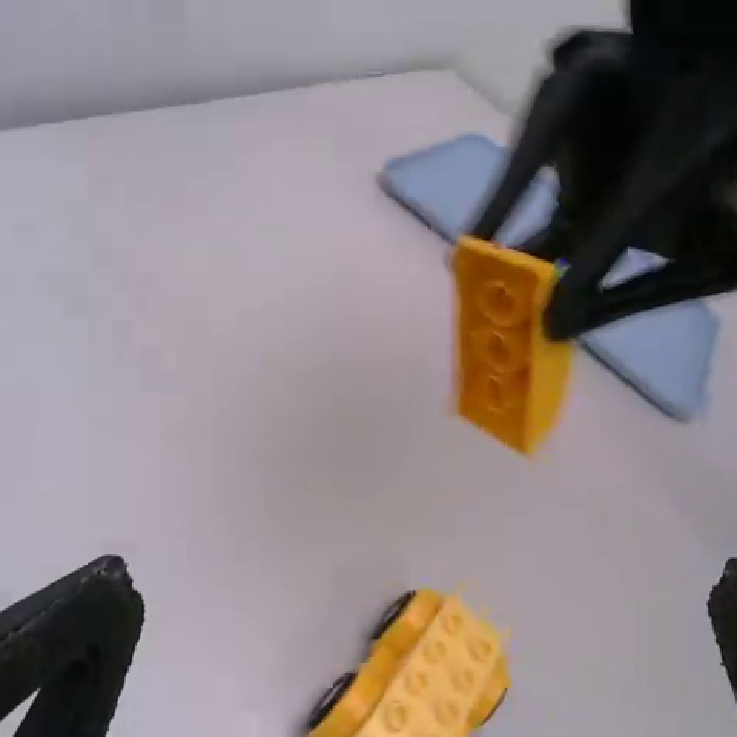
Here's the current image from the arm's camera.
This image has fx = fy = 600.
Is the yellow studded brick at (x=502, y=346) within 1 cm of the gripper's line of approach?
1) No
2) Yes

1

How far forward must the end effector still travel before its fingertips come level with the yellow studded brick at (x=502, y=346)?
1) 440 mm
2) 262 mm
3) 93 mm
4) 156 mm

3

